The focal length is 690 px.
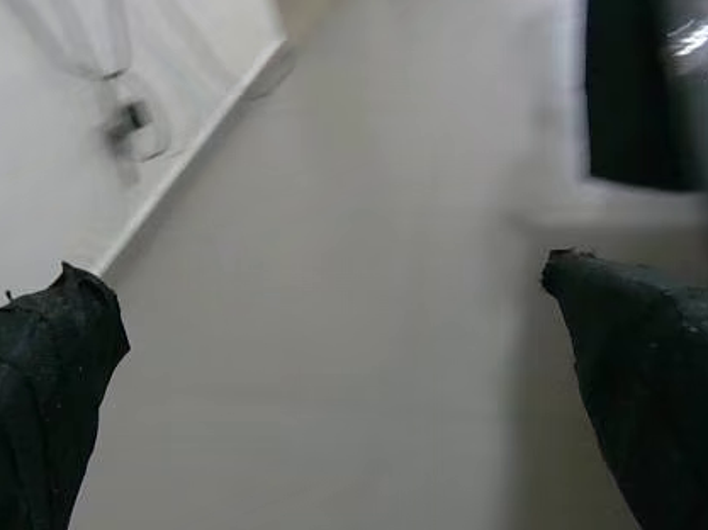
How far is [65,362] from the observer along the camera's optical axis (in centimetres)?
8.1

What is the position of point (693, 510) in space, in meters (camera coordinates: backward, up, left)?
(-0.078, -0.026, -0.035)

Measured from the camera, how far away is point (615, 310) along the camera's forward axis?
0.300 feet

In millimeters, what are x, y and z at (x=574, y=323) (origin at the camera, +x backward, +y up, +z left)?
(-102, -8, -31)

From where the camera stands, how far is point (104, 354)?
0.313ft

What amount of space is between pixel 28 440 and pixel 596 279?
0.074m

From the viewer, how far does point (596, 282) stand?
0.317ft

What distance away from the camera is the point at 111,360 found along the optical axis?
0.101 metres

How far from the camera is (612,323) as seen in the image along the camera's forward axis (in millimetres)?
92

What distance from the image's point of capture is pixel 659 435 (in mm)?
83

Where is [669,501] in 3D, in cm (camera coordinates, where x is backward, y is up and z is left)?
(-8.2, -2.6, -3.5)

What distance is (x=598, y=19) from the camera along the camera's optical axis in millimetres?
942

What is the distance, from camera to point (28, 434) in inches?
2.84
